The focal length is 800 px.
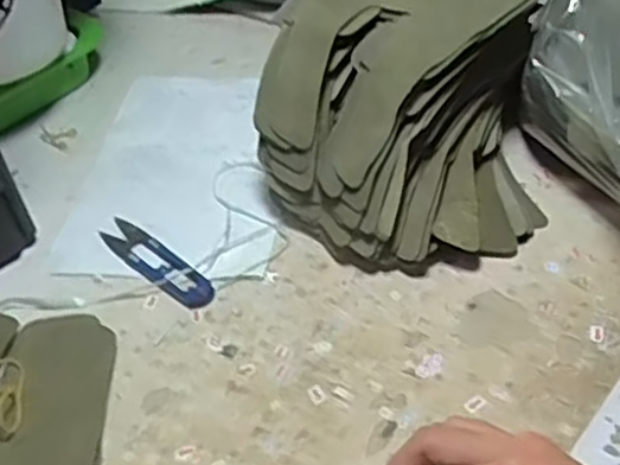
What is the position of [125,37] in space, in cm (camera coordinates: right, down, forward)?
(-16.2, -17.2, 72.3)

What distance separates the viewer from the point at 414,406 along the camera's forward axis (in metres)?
0.425

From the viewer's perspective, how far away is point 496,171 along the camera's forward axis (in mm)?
515

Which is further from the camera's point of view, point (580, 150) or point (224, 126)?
point (224, 126)

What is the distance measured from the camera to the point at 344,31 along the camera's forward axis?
49.3 cm

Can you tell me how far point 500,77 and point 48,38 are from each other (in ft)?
1.100

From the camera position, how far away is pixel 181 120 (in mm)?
627

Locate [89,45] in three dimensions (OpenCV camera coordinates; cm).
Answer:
(-17.6, -15.0, 66.1)

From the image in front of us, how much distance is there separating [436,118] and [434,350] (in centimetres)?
14.2

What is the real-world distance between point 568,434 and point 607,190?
0.156 metres

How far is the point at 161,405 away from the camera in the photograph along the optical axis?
450mm

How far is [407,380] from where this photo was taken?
437mm

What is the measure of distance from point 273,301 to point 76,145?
0.231 meters

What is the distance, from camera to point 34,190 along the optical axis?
59.2 cm

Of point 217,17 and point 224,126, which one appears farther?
point 217,17

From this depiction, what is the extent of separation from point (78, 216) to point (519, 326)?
30.9 cm

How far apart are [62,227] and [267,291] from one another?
16.1 cm

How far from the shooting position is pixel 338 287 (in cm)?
49.0

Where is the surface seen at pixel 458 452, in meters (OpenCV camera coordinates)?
(0.066, 0.098, 0.354)

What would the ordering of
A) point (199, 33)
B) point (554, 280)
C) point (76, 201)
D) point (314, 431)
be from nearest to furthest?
point (314, 431) → point (554, 280) → point (76, 201) → point (199, 33)

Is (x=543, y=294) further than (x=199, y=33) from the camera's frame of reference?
No

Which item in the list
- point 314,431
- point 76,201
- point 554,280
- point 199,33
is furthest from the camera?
point 199,33

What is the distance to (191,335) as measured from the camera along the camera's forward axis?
1.576 feet
